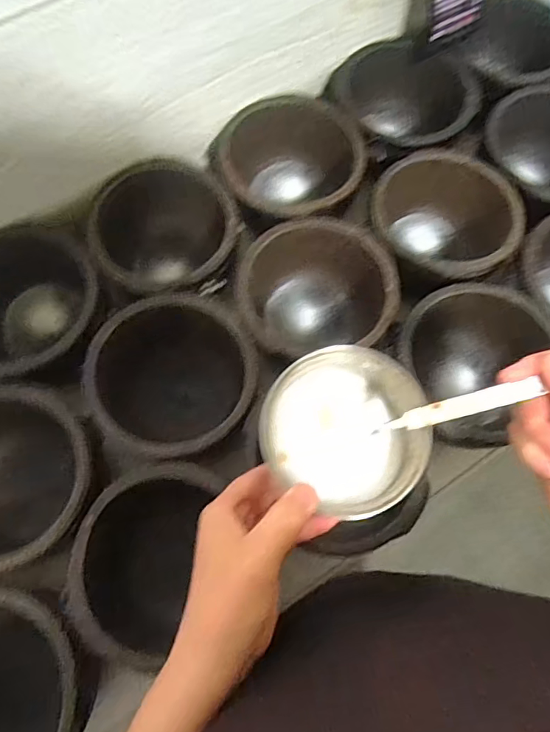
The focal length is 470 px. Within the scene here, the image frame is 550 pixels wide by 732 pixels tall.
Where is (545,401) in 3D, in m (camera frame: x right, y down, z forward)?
(0.160, 0.021, 0.280)

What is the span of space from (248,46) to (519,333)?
37.5 cm

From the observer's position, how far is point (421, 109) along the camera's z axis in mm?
557

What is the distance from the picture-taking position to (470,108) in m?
0.502

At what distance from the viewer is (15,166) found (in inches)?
16.48

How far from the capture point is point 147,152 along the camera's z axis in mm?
478

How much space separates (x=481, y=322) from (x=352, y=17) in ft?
1.092

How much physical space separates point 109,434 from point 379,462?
21.6 centimetres

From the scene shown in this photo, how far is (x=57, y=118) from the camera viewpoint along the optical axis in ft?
1.314

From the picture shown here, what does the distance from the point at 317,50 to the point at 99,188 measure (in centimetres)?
26.3

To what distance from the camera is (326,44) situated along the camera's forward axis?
485 mm

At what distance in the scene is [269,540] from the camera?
0.867 feet

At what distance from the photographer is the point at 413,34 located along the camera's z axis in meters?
0.520

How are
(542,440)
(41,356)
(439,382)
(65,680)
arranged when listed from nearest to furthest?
(542,440), (65,680), (41,356), (439,382)

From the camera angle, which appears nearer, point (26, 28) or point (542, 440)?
point (542, 440)

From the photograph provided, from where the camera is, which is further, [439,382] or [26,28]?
[439,382]

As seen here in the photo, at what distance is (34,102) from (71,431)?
26.4 centimetres

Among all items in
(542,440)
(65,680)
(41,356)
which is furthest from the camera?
(41,356)

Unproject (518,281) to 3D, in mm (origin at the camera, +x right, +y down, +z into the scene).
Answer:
(230, -80, 447)

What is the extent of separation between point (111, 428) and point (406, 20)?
1.709 feet

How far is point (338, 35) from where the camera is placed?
0.484 meters

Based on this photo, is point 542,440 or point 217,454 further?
point 217,454

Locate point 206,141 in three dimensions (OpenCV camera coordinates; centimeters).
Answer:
(-7.3, -24.0, 50.6)
